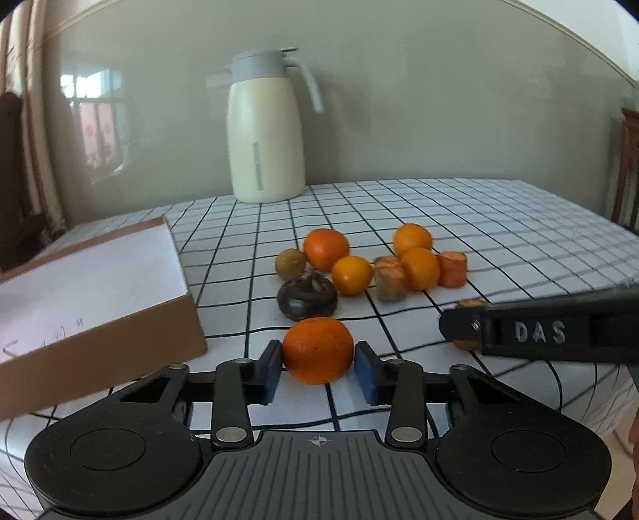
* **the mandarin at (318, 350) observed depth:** 13.8 cm.
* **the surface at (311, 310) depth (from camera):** 20.1 cm.
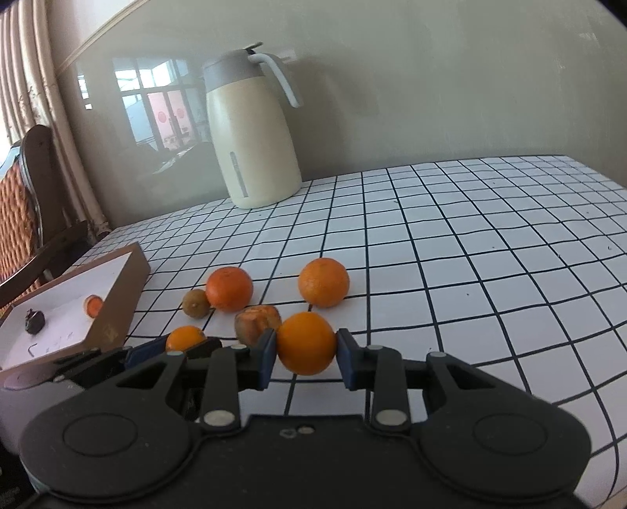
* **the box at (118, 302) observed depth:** 26.2 cm.
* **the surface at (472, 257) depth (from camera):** 23.5 cm.
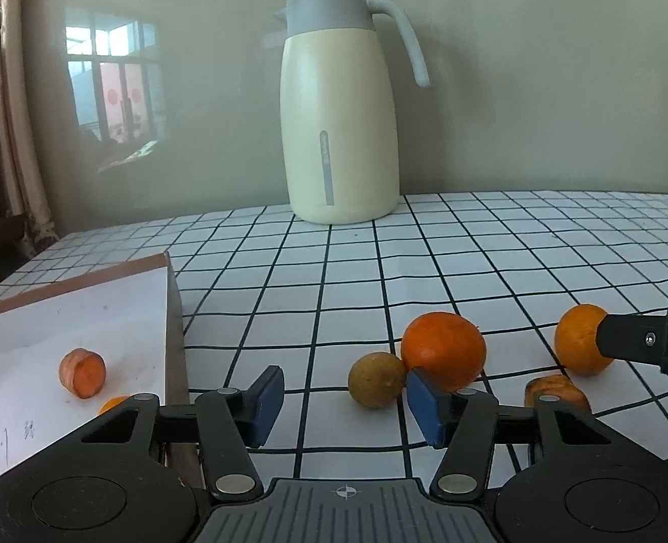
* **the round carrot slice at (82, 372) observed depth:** 18.1 cm.
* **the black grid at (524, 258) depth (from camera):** 30.4 cm.
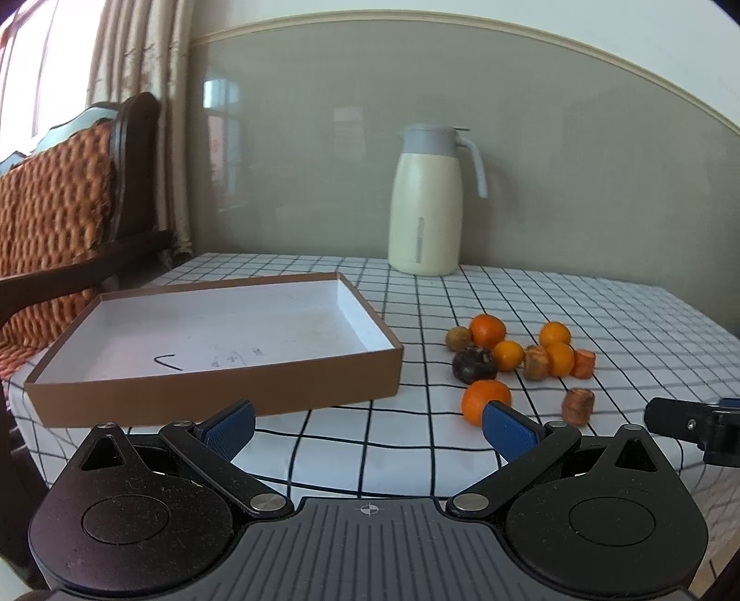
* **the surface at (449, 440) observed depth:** 26.2 cm.
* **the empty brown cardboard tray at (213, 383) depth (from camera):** 23.3 cm.
